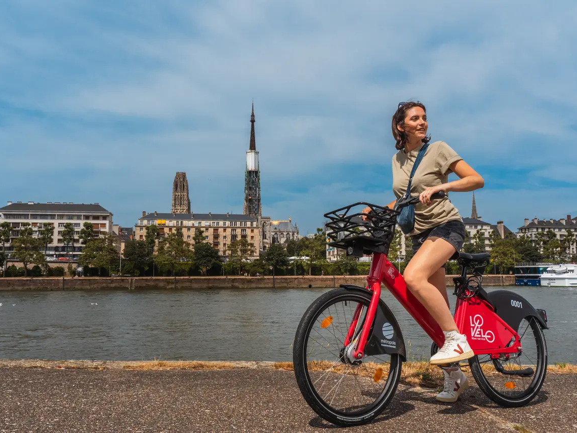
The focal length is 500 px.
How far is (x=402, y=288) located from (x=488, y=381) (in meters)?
1.07

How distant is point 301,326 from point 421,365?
279cm

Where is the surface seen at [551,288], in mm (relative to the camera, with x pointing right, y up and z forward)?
(36066, -9909, 67173)

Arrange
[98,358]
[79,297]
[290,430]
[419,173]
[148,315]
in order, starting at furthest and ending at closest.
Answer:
[79,297] > [148,315] > [98,358] > [419,173] > [290,430]

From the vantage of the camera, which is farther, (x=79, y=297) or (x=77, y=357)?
(x=79, y=297)

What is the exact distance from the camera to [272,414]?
3295 millimetres

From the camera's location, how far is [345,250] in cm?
337

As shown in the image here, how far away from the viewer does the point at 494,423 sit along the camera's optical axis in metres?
3.14

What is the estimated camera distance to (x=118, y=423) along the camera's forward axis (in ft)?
10.2

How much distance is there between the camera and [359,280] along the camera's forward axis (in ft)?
259

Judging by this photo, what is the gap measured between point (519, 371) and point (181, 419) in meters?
2.58

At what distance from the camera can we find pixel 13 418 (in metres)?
3.20

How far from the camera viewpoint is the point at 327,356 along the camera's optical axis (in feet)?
11.7

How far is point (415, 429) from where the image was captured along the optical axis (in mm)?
2977

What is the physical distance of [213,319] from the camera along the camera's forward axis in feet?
98.9

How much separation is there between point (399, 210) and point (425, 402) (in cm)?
146

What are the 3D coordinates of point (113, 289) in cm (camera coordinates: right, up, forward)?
(-2628, -1095, 7560)

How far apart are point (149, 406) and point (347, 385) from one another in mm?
1409

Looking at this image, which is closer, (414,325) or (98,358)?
(98,358)

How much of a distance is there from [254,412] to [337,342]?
72cm

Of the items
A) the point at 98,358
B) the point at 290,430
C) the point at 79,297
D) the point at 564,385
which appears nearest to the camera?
the point at 290,430

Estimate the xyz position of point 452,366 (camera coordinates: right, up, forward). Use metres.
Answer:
(1.12, -1.02, 3.37)

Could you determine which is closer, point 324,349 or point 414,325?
point 324,349
